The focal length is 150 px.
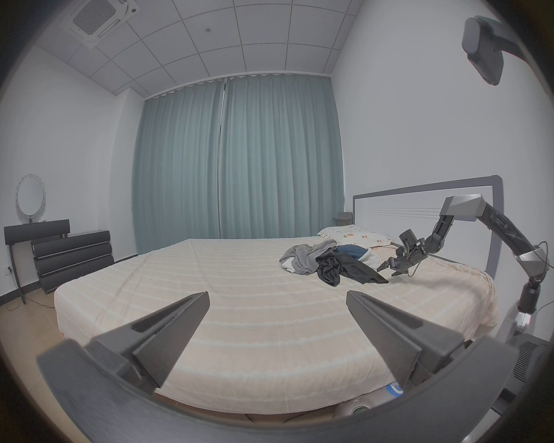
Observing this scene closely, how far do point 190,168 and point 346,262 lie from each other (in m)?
2.166

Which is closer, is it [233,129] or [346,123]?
[346,123]

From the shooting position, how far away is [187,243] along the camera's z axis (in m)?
1.365

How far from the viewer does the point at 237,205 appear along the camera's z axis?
1.920m

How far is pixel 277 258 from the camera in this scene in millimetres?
954

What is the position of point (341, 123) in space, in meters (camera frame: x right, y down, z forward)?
(0.925, -1.391, 1.796)

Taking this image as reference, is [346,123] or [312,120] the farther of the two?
[312,120]

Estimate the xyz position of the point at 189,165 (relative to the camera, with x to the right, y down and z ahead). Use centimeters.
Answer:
(-122.5, -78.5, 186.2)

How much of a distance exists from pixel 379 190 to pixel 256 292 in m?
1.328

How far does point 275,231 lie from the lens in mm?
1952

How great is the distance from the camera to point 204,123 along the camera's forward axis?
5.978 ft

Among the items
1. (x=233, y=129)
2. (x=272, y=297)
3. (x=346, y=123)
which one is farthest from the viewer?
(x=233, y=129)

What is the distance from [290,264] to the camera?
736 mm

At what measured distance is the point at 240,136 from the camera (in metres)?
1.855

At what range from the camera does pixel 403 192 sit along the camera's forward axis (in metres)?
0.882

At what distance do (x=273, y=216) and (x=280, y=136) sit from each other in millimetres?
1094

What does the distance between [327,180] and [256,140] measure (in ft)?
3.593

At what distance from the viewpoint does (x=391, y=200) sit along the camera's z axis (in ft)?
3.334

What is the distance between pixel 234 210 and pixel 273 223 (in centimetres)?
54.4

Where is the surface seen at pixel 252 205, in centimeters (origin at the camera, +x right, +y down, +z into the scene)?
(-31.3, -20.5, 192.3)

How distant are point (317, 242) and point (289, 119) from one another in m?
1.716

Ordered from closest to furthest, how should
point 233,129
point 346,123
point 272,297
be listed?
point 272,297 < point 346,123 < point 233,129
